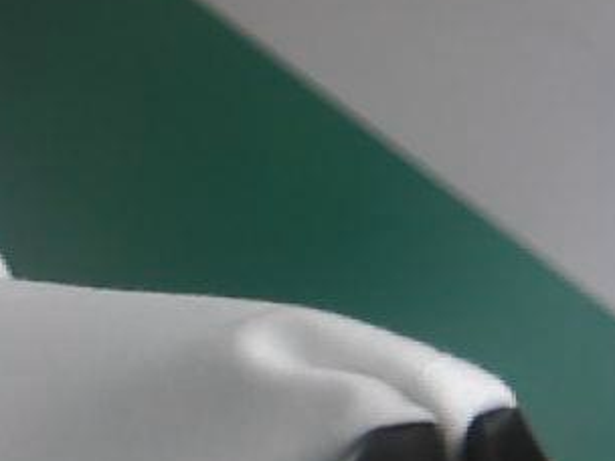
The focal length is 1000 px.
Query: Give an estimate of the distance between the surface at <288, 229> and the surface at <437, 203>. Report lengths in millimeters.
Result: About 135 millimeters, straight-line.
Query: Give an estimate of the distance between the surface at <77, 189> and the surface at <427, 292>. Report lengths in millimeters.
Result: About 256 millimeters, straight-line.
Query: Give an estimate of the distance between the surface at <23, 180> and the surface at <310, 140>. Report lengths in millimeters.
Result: About 221 millimeters, straight-line.
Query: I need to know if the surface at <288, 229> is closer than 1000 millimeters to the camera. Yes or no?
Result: Yes
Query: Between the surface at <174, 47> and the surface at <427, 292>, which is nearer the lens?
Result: The surface at <427, 292> is nearer the lens.
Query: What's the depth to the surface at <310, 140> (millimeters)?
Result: Estimated at 811 millimeters.
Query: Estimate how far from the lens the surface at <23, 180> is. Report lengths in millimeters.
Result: The camera is 711 millimeters from the surface at <23, 180>.
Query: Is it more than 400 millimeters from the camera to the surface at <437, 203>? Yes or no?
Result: Yes
